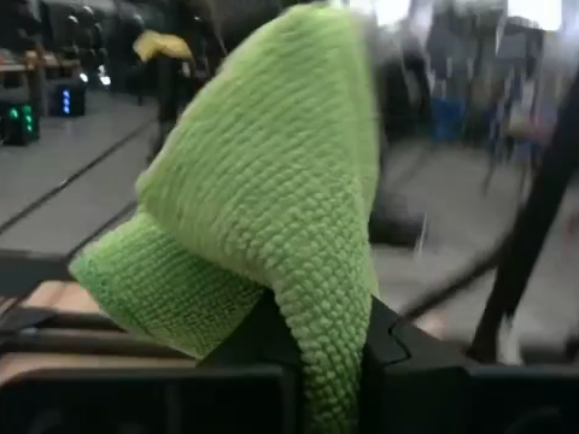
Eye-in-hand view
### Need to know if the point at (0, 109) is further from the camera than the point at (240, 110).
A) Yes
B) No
A)

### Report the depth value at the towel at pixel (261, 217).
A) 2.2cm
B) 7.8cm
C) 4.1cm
B)

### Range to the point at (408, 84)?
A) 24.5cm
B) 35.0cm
A)

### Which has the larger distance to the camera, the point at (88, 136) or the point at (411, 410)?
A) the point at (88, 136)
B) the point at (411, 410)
A)

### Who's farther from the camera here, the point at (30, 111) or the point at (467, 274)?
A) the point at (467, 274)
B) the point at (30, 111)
B)

